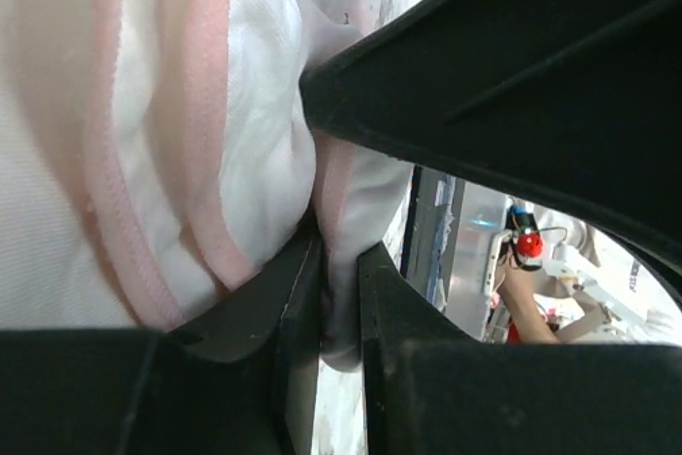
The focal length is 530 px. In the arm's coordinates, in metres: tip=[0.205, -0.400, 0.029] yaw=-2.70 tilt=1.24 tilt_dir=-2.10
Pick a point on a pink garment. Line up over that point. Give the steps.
Pink garment: at (127, 158)
Going straight down, the gripper lands at: (300, 239)
Offset right in the picture ≈ -0.064 m
Offset up in the picture ≈ 0.042 m
Picture right, in the arm's axes = (cos(yaw), sin(yaw)) = (cos(-2.70), sin(-2.70)) = (-0.904, -0.427)
Picture up, in the arm's axes = (-sin(yaw), cos(yaw)) = (0.427, -0.904)
Move = offset right * picture right + offset up * picture up = -0.064 * (-0.904, -0.427) + 0.042 * (0.427, -0.904) = (0.076, -0.011) m
Goal = tip + move = (0.205, -0.400) + (0.076, -0.011) = (0.281, -0.411) m
Length of the move = sqrt(0.076^2 + (-0.011)^2) = 0.077 m
Lined up to begin with (within 0.02 m)? 0.077 >= 0.02, so no
